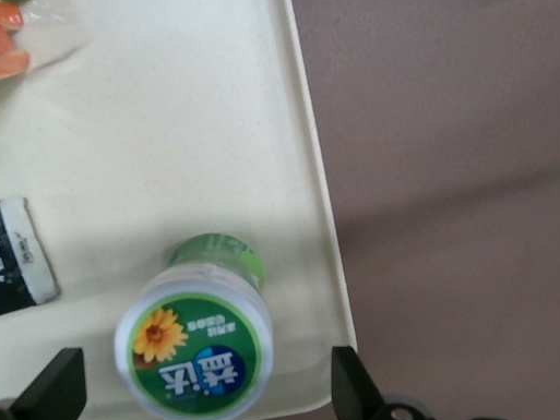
What would it take, sideways and vertically, for the arm to point at the small cylindrical green gum canister? I need it in cm. Format: JSON Count right and up as positive.
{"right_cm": -0.5, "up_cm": 1.0}
Can you tell me how I should move the hand, sideways, vertically and forward or back, to get to the tray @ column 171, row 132? I need it in cm. Format: JSON Count right and up and forward as positive.
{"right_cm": -2.4, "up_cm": 8.3, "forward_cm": 6.9}
